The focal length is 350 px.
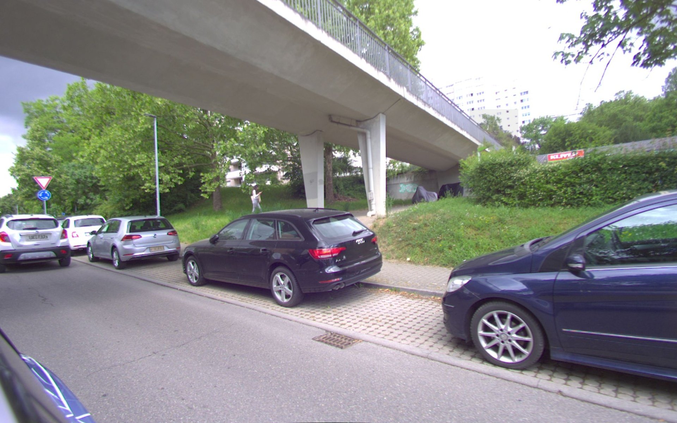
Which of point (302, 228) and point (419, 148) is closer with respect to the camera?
point (302, 228)

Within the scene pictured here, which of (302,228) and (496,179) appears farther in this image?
(496,179)

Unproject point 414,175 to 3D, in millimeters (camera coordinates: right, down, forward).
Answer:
(7796, -3255, 33730)

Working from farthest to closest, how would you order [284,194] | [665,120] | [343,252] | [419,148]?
[665,120], [284,194], [419,148], [343,252]

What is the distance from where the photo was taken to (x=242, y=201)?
3041 cm

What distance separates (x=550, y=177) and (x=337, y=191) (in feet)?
78.7

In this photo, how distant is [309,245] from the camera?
17.3ft

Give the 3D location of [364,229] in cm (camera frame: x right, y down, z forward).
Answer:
(52, 31, 581)

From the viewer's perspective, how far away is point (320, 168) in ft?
49.5

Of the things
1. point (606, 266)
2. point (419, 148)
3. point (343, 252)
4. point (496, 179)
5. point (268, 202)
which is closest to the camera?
point (606, 266)

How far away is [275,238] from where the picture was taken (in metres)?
5.75

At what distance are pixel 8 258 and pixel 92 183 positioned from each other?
22.9m

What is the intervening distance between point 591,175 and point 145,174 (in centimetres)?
2331

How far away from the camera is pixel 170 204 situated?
2843cm

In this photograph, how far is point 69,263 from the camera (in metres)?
10.7

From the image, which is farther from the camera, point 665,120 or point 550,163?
point 665,120

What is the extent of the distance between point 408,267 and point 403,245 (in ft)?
3.80

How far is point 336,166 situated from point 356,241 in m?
25.8

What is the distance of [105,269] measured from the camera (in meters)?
10.1

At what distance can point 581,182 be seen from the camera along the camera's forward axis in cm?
800

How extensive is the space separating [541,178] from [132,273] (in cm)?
1059

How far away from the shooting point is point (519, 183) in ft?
29.3

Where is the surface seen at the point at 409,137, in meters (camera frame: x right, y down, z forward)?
(3.69, -3.41, 17.01)
